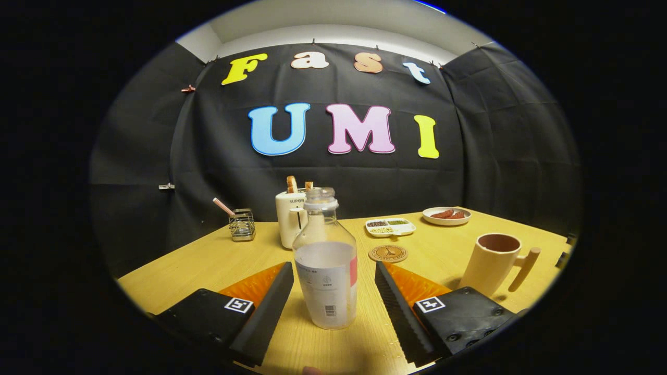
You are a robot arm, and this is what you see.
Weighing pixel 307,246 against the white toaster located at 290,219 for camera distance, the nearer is pixel 307,246.
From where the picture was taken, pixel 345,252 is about 137 millimetres away.
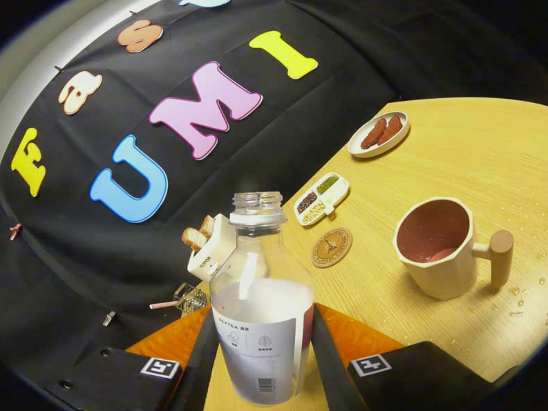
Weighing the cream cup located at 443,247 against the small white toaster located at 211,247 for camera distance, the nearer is the cream cup.
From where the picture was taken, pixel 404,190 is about 378 millimetres away.
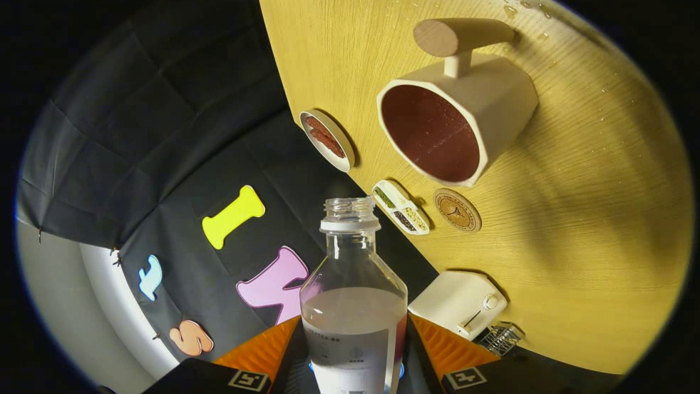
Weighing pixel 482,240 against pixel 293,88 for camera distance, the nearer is pixel 482,240.
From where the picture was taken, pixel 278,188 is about 857 millimetres away.
